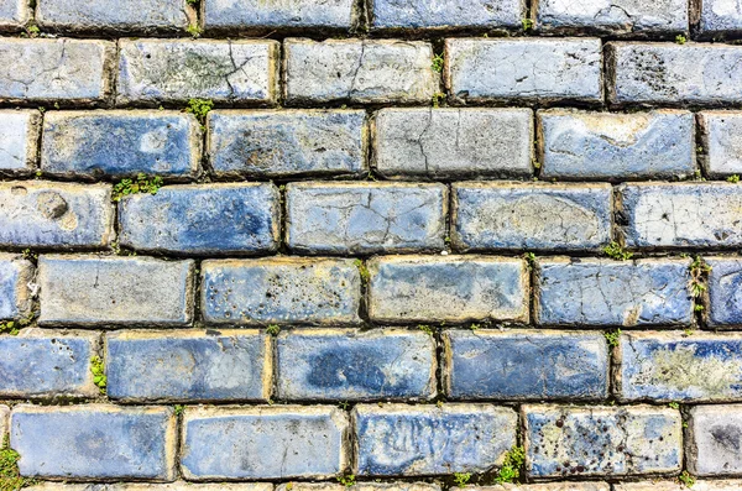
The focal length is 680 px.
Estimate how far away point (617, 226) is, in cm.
90.9
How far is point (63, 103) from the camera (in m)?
0.91
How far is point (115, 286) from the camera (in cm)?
89.7
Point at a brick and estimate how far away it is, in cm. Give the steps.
Pixel: (264, 443)
Opposite edges: (183, 445), (346, 440)
Size in the image = √((346 − 183)² + (445 − 440)²) = 163 px
True size ≈ 21.5 cm
Depth = focal length × true size ÷ size in the image = 680 × 21.5 ÷ 163 = 89.7 cm
